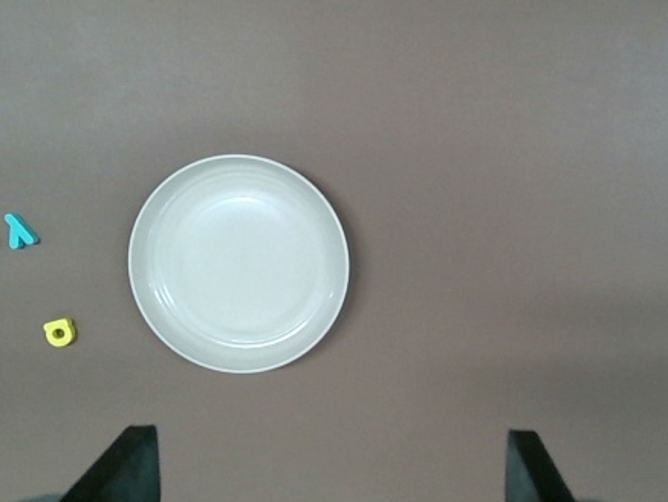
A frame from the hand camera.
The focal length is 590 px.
beige plate pixel: [239, 264]
measured depth of pixel [278, 440]: 58.5cm
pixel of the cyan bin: Not in frame
